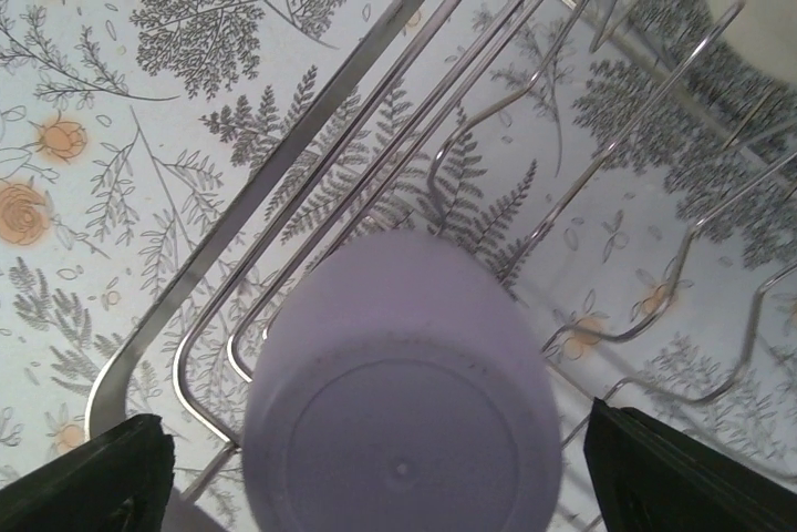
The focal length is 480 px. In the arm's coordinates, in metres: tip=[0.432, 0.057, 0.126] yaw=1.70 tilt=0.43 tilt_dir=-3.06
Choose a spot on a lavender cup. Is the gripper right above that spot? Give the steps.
Lavender cup: at (401, 388)
Spot straight below the gripper: (389, 439)
Offset right in the picture: about 0.002 m
Offset up in the picture: about 0.014 m
Picture right, in the arm's axes = (cos(yaw), sin(yaw)) = (cos(1.70), sin(1.70)) = (-0.129, 0.992)
Picture up, in the arm's axes = (-sin(yaw), cos(yaw)) = (-0.992, -0.129)
Move = offset right * picture right + offset up * picture up = 0.002 * (-0.129, 0.992) + 0.014 * (-0.992, -0.129) = (-0.014, 0.000) m
Goal = tip + move = (0.432, 0.057) + (-0.014, 0.000) = (0.418, 0.057) m
Length of the move = sqrt((-0.014)^2 + 0.000^2) = 0.014 m
Lined up (within 0.02 m)? 0.014 < 0.02, so yes
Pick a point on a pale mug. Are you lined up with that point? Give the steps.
Pale mug: at (794, 39)
Spot straight below the gripper: (389, 439)
Offset right in the picture: about 0.131 m
Offset up in the picture: about 0.106 m
Picture right, in the arm's axes = (cos(yaw), sin(yaw)) = (cos(1.70), sin(1.70)) = (-0.129, 0.992)
Picture up, in the arm's axes = (-sin(yaw), cos(yaw)) = (-0.992, -0.129)
Move = offset right * picture right + offset up * picture up = 0.131 * (-0.129, 0.992) + 0.106 * (-0.992, -0.129) = (-0.122, 0.116) m
Goal = tip + move = (0.432, 0.057) + (-0.122, 0.116) = (0.310, 0.173) m
Length of the move = sqrt((-0.122)^2 + 0.116^2) = 0.168 m
Lined up (within 0.02 m)? 0.168 >= 0.02, so no
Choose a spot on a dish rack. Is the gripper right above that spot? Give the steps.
Dish rack: at (240, 211)
Spot straight below the gripper: (389, 439)
Offset right in the picture: about -0.064 m
Offset up in the picture: about 0.059 m
Picture right, in the arm's axes = (cos(yaw), sin(yaw)) = (cos(1.70), sin(1.70)) = (-0.129, 0.992)
Picture up, in the arm's axes = (-sin(yaw), cos(yaw)) = (-0.992, -0.129)
Move = offset right * picture right + offset up * picture up = -0.064 * (-0.129, 0.992) + 0.059 * (-0.992, -0.129) = (-0.050, -0.071) m
Goal = tip + move = (0.432, 0.057) + (-0.050, -0.071) = (0.382, -0.014) m
Length of the move = sqrt((-0.050)^2 + (-0.071)^2) = 0.087 m
Lined up (within 0.02 m)? 0.087 >= 0.02, so no
